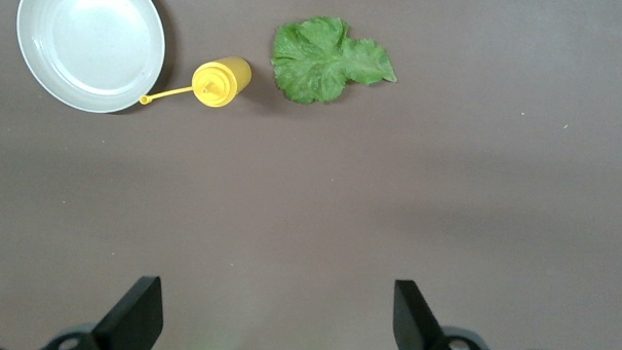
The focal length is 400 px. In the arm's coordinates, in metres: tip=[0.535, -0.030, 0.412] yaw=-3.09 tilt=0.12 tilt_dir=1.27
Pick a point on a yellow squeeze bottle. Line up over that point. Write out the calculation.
Yellow squeeze bottle: pixel (219, 80)
Spot straight below the gripper: (308, 121)
Gap right in the picture ≈ -0.088 m
Gap up in the picture ≈ 0.069 m
Picture right, in the arm's axes = (cos(yaw), sin(yaw)) = (cos(-3.09), sin(-3.09)) = (-0.999, -0.052)
Picture up, in the arm's axes = (-sin(yaw), cos(yaw)) = (0.052, -0.999)
Move = gap right · picture right + gap up · picture up = -0.088 · (-0.999, -0.052) + 0.069 · (0.052, -0.999) = (0.091, -0.064) m
New position = tip + move = (0.535, -0.030) + (0.091, -0.064) = (0.626, -0.094) m
Length of the move = √(0.091² + (-0.064)²) = 0.111 m
Lined up already (within 0.02 m)? 0.111 ≥ 0.02, so no
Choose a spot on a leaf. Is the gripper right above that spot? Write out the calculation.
Leaf: pixel (317, 60)
Spot straight below the gripper: (308, 121)
Gap right in the picture ≈ 0.012 m
Gap up in the picture ≈ 0.085 m
Picture right, in the arm's axes = (cos(yaw), sin(yaw)) = (cos(-3.09), sin(-3.09)) = (-0.999, -0.052)
Picture up, in the arm's axes = (-sin(yaw), cos(yaw)) = (0.052, -0.999)
Move = gap right · picture right + gap up · picture up = 0.012 · (-0.999, -0.052) + 0.085 · (0.052, -0.999) = (-0.008, -0.086) m
New position = tip + move = (0.535, -0.030) + (-0.008, -0.086) = (0.527, -0.116) m
Length of the move = √((-0.008)² + (-0.086)²) = 0.086 m
Lined up (within 0.02 m)? 0.086 ≥ 0.02, so no
